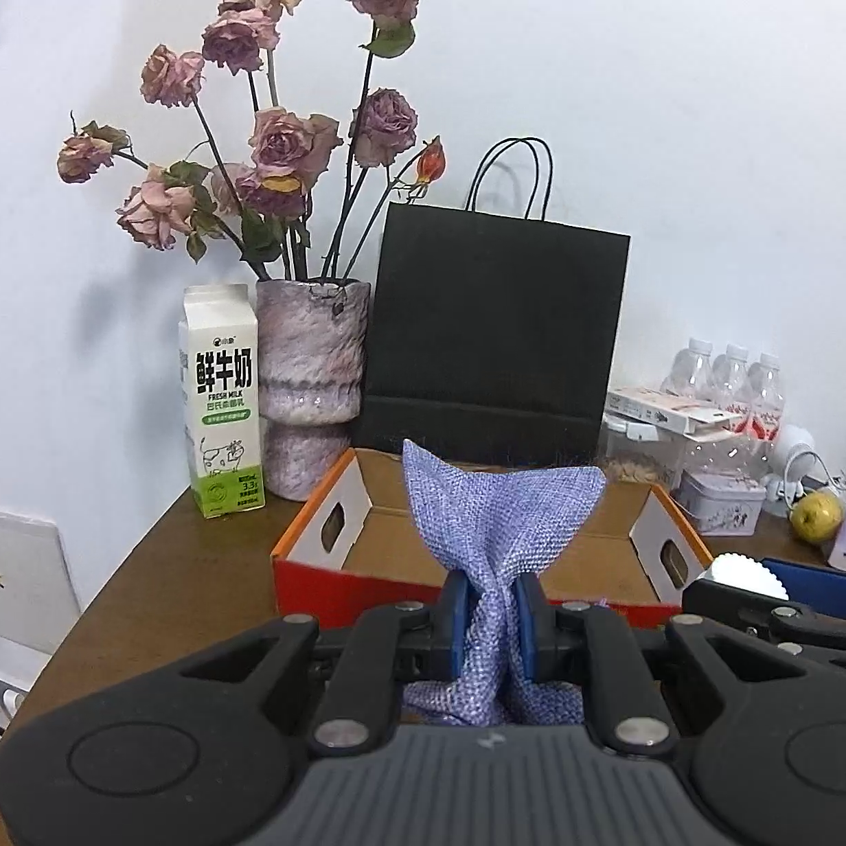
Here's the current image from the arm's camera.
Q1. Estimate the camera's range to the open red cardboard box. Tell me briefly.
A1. The open red cardboard box sits 0.313m from the camera.

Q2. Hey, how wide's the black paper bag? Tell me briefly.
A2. Width-wise, the black paper bag comes in at 0.253m.

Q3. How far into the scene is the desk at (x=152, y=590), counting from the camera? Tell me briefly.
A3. By my estimate, the desk is 0.350m from the camera.

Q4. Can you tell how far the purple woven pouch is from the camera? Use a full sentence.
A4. The purple woven pouch has a depth from the camera of 0.165m.

